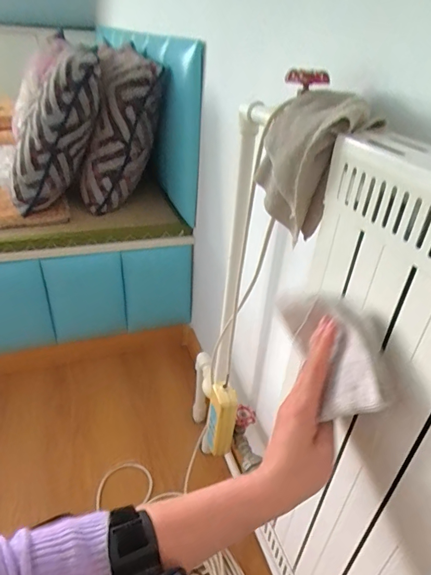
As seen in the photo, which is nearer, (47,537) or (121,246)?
(47,537)

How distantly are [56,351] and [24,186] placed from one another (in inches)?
20.36

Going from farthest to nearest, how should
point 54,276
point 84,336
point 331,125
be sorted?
point 84,336 > point 54,276 > point 331,125

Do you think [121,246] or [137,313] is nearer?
[121,246]

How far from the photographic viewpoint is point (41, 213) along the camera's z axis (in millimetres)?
1207

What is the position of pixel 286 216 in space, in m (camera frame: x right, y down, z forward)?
(0.083, -0.084, 0.477)

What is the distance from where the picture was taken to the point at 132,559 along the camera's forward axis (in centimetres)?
29.9

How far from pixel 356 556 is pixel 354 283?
0.983 feet

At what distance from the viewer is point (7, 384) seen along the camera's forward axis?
1.23m

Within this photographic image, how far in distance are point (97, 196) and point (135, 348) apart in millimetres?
529

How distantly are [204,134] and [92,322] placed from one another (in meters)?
0.70

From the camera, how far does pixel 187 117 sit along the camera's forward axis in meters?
1.13

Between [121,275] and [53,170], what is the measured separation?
0.36 metres

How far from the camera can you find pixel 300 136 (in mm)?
433

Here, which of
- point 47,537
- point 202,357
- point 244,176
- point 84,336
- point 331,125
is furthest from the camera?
point 84,336

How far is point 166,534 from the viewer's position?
1.028 ft

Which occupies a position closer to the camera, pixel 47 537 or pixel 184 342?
pixel 47 537

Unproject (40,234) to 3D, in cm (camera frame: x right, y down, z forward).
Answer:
(-50.8, -15.4, 117.8)

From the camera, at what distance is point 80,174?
4.183ft

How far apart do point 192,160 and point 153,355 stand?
0.67 m

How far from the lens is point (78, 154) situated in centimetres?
122.1

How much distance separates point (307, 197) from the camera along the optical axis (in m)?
0.43

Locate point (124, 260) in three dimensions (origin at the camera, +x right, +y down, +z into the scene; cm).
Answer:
(-28.0, -8.2, 124.2)
